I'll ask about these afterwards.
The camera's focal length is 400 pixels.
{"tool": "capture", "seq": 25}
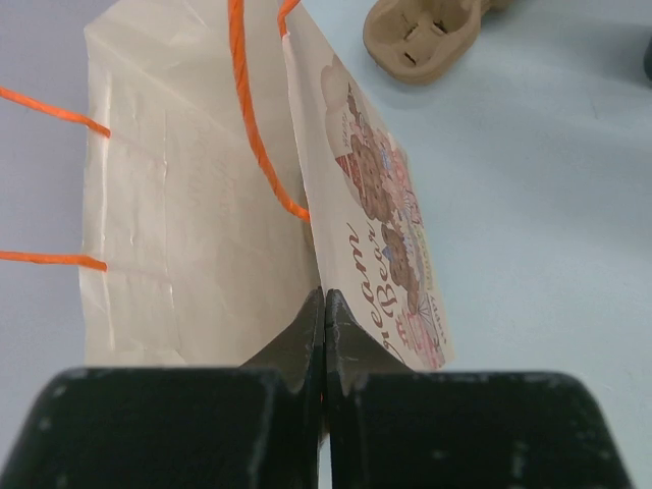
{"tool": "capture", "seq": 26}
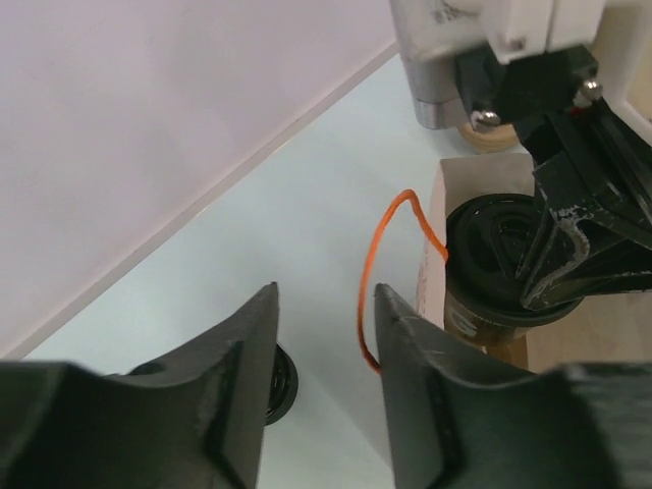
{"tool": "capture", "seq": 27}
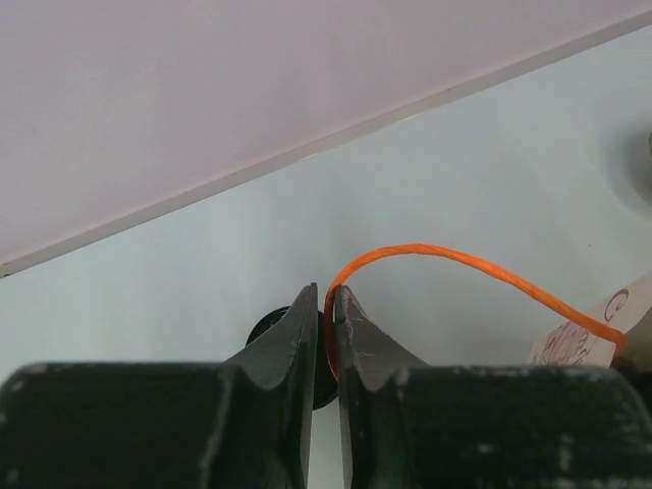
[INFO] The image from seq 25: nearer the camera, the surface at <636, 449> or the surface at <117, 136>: surface at <117, 136>
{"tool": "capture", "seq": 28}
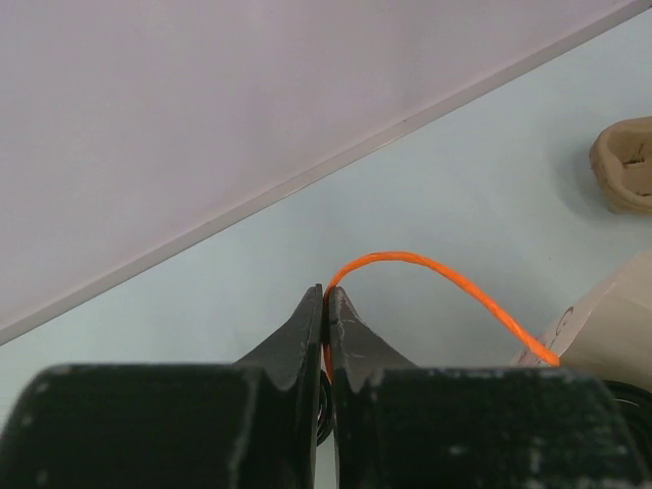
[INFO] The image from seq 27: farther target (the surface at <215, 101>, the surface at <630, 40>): surface at <630, 40>
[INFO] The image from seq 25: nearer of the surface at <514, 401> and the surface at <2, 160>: surface at <514, 401>
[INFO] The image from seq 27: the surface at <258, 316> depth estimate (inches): 18
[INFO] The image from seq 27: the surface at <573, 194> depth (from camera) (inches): 17
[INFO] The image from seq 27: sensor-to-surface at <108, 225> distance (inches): 22
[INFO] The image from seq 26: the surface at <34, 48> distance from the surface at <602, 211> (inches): 17
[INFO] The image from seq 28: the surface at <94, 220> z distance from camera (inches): 19
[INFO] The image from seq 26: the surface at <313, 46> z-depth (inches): 22
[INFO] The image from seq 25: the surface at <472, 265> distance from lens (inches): 16
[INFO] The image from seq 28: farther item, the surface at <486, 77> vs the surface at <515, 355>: surface at <486, 77>
